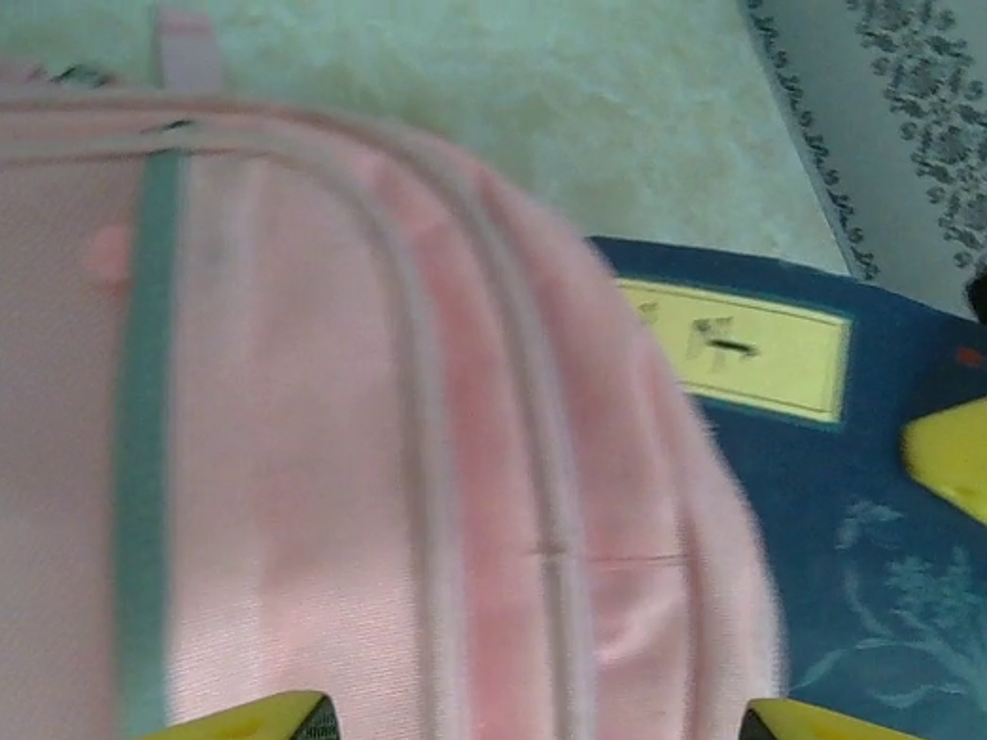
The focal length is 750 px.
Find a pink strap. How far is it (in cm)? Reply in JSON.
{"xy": [190, 55], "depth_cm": 37.6}
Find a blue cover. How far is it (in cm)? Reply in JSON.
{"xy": [933, 633], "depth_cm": 18.4}
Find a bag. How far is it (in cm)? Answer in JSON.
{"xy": [307, 411], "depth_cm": 15.0}
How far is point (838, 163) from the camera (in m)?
0.68
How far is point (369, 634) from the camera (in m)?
0.14
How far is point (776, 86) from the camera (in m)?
0.63
